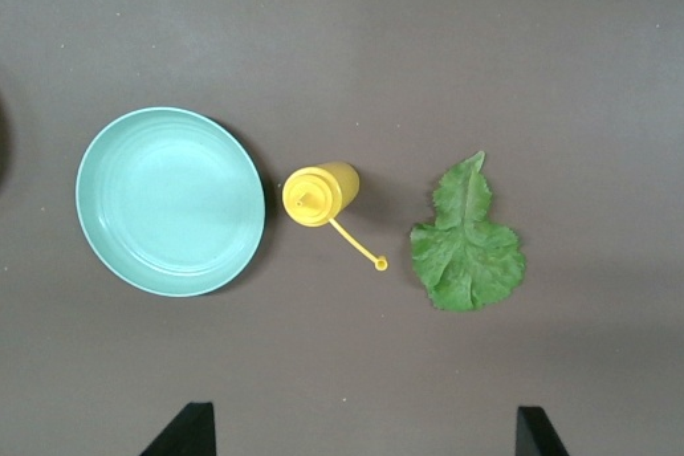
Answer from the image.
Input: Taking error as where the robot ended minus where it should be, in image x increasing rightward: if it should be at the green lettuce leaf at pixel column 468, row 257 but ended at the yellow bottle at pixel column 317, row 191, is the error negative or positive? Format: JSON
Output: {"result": "negative"}
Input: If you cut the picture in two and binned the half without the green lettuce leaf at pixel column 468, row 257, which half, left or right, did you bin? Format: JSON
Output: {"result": "left"}
